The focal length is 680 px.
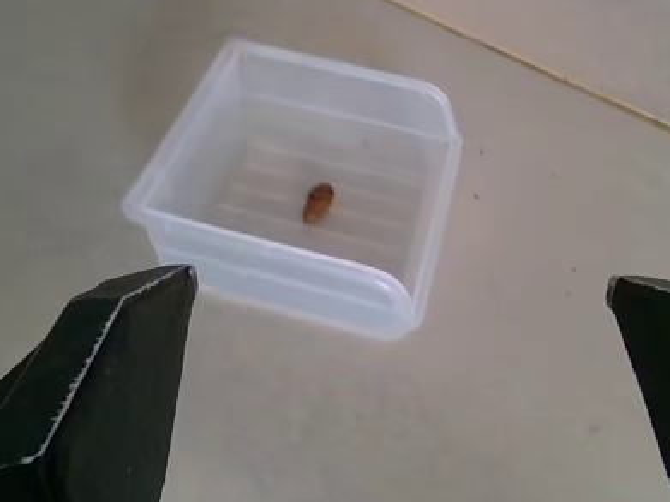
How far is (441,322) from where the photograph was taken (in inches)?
10.09

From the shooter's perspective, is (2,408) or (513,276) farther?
(513,276)

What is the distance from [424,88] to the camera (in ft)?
0.919

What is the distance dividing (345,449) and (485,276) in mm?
92

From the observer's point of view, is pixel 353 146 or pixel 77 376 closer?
pixel 77 376

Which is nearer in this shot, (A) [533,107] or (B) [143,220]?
(B) [143,220]

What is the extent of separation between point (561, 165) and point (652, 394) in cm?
24.0

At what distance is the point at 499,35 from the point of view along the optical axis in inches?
14.68

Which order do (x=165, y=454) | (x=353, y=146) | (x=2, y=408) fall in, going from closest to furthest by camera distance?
(x=2, y=408), (x=165, y=454), (x=353, y=146)

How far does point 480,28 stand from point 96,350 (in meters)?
0.351

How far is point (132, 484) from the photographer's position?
0.076 m

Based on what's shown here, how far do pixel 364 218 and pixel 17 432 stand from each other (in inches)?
9.12

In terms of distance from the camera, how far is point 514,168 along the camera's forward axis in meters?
0.311

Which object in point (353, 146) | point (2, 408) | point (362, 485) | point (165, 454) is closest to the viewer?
point (2, 408)

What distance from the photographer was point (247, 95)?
305 mm

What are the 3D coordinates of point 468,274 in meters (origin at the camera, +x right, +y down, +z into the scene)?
(0.053, 0.010, 0.270)

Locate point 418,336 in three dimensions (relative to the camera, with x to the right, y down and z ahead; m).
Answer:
(0.031, 0.032, 0.253)

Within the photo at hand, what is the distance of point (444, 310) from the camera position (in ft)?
0.852

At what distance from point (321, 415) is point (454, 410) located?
0.152 ft

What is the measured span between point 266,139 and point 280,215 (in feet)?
0.157

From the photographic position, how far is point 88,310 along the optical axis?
0.246 feet

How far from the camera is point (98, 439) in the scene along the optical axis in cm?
6.8

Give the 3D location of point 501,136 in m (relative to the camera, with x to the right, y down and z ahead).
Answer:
(0.081, -0.056, 0.325)
